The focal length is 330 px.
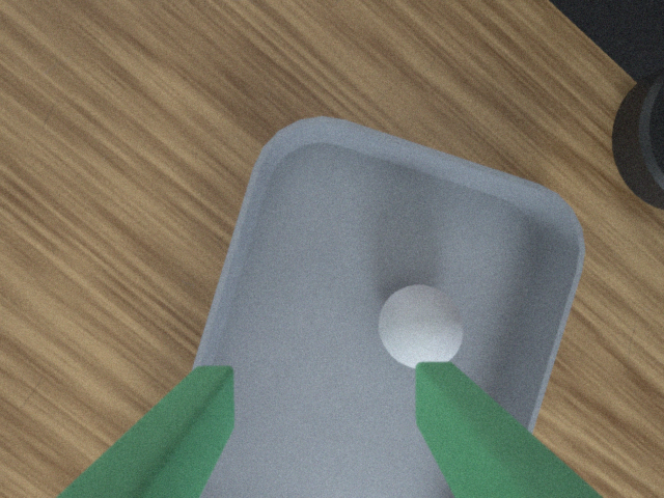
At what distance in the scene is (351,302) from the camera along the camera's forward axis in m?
0.193

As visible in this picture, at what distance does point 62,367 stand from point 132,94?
159 mm

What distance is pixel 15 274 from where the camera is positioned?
0.607ft

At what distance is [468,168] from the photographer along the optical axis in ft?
0.543

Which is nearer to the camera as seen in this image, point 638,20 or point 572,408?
point 572,408

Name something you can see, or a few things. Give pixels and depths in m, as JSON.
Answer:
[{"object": "tray", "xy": [332, 284], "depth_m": 0.192}, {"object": "ball", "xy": [420, 326], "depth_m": 0.154}]

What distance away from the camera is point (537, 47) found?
7.86 inches

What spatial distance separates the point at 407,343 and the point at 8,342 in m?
0.218

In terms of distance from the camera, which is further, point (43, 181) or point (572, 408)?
point (572, 408)

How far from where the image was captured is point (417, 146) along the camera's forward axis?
16.2 centimetres

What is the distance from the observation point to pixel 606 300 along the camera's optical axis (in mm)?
206

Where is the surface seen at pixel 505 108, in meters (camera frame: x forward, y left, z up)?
(0.199, -0.104, 0.085)

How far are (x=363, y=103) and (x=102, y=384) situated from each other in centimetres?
22.1

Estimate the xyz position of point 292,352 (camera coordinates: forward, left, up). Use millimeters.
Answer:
(192, 23, -60)

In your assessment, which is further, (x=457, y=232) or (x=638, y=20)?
(x=638, y=20)

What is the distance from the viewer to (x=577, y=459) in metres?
0.207

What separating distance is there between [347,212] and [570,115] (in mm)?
149

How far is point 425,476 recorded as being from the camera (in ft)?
0.650
